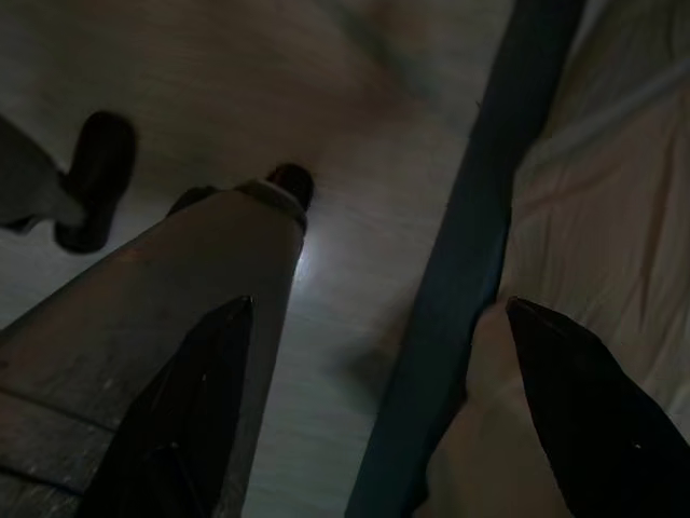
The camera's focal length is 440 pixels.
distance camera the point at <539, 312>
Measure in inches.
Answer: 4.1
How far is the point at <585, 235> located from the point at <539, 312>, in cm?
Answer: 27.2
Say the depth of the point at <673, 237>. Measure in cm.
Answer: 26.5
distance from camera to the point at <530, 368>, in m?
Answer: 0.103
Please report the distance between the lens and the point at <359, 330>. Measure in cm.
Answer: 64.7
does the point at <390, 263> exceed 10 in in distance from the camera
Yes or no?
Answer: yes
